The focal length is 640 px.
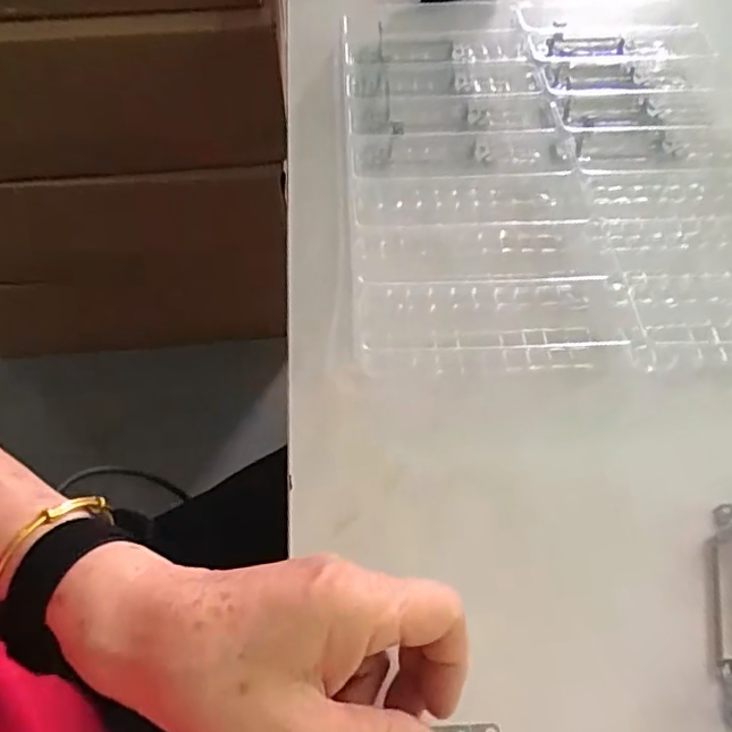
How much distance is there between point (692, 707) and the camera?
0.297m

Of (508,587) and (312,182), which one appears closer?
(508,587)

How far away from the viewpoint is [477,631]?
1.052 feet

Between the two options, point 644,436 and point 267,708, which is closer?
point 267,708

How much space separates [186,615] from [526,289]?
29.5 centimetres

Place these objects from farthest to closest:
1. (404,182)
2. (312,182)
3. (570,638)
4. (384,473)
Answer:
(312,182) → (404,182) → (384,473) → (570,638)

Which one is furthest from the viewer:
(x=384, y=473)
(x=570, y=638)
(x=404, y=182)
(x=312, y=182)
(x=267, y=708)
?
(x=312, y=182)

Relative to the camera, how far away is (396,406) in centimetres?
39.0

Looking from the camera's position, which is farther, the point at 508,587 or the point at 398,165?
the point at 398,165

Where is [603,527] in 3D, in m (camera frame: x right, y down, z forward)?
(0.127, 0.086, 0.349)

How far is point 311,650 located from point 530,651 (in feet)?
0.442

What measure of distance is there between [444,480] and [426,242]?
0.180m

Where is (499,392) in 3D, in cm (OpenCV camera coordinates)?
(8.1, 1.5, 39.1)

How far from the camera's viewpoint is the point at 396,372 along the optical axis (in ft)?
1.317

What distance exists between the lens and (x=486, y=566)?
33.9 centimetres

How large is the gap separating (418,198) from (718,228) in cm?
22.1

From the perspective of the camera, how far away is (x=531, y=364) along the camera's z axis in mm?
396

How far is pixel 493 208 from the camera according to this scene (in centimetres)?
48.9

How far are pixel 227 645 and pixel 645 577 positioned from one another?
0.719ft

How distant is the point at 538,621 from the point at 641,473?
0.336 feet

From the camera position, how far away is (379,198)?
47.9cm

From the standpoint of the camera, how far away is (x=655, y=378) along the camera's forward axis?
0.392 meters

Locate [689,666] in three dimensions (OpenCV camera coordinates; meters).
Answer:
(0.152, 0.141, 0.308)
